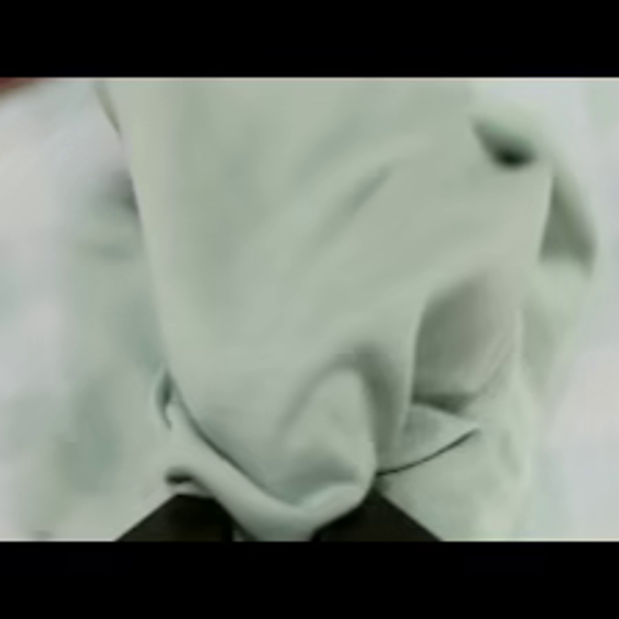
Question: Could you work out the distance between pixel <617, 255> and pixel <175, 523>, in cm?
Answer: Approximately 24.2 centimeters.

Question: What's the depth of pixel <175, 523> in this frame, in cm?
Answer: Somewhere near 13.9 centimeters.

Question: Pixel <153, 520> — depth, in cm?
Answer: Its depth is about 14.0 centimeters.

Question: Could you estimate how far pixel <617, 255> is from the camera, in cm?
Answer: Pixel <617, 255> sits about 28.5 centimeters away.

